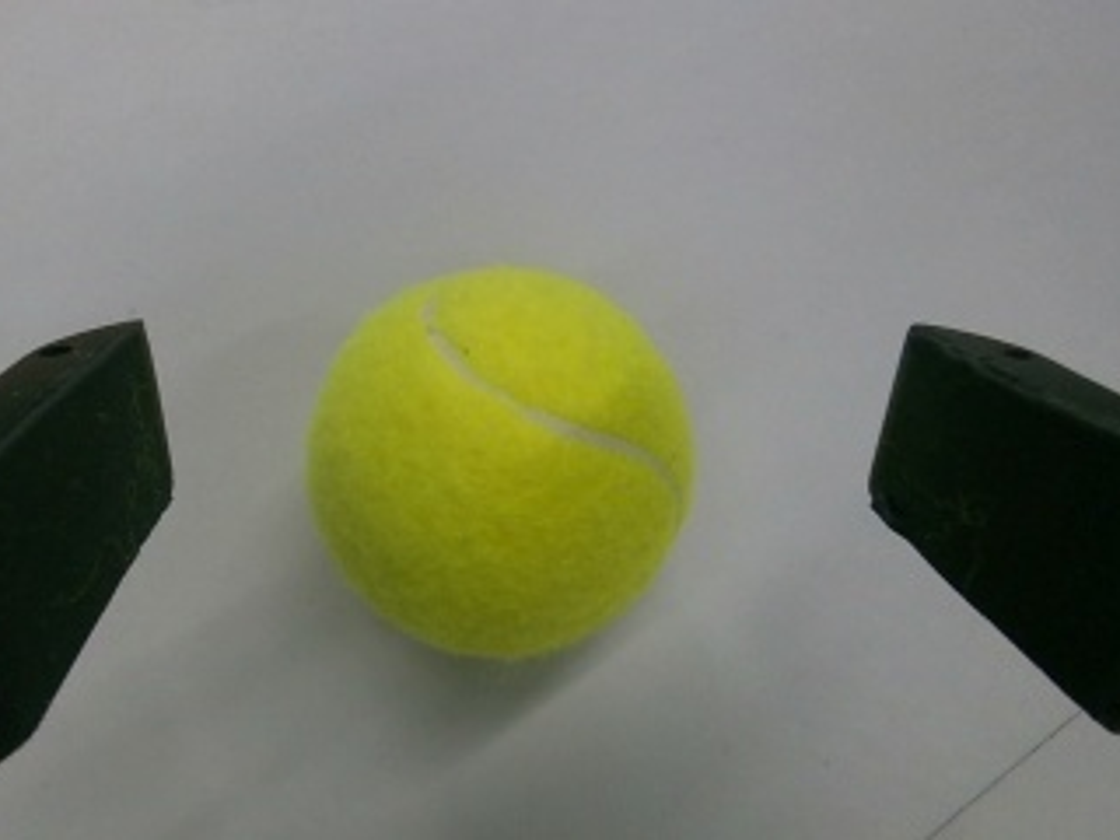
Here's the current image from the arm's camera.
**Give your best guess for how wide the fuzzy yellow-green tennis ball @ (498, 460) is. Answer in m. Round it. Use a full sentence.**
The fuzzy yellow-green tennis ball @ (498, 460) measures 0.06 m across.

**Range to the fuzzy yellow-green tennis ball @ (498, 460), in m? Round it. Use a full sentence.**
The fuzzy yellow-green tennis ball @ (498, 460) appears at a camera distance of 0.10 m.

